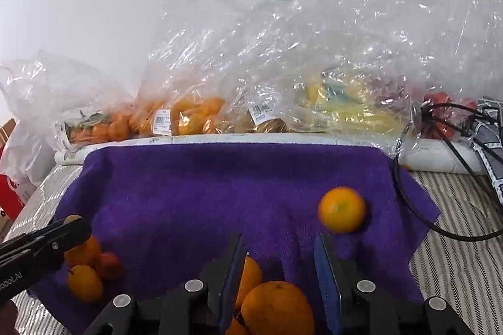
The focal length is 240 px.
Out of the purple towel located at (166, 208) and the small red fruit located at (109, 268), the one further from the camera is the purple towel.
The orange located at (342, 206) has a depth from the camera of 16.5 cm.
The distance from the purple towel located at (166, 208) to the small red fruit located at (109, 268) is 8.4 cm.
